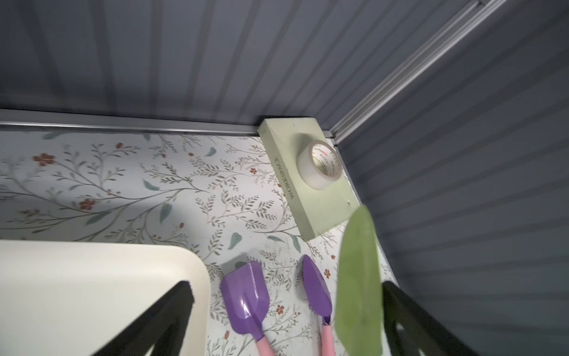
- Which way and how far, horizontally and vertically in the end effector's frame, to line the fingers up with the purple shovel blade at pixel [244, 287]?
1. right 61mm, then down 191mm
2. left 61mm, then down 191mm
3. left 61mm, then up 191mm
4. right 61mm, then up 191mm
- 2
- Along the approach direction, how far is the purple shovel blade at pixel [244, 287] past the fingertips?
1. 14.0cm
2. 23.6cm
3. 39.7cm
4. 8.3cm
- 1
